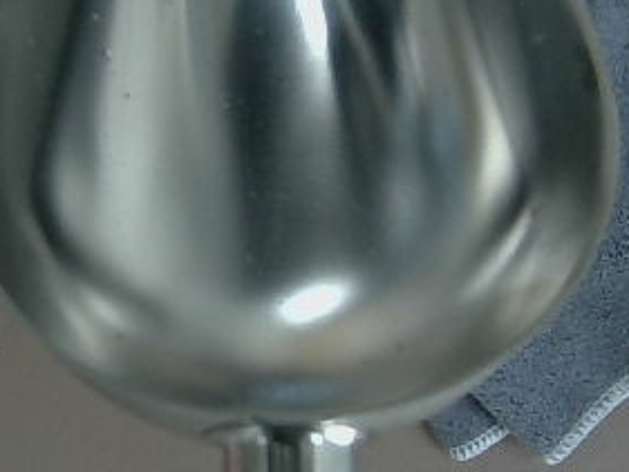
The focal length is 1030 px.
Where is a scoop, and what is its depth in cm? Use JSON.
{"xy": [283, 112], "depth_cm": 13.5}
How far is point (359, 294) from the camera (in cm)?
13.1
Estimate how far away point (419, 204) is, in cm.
13.9
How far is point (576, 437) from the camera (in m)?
0.337
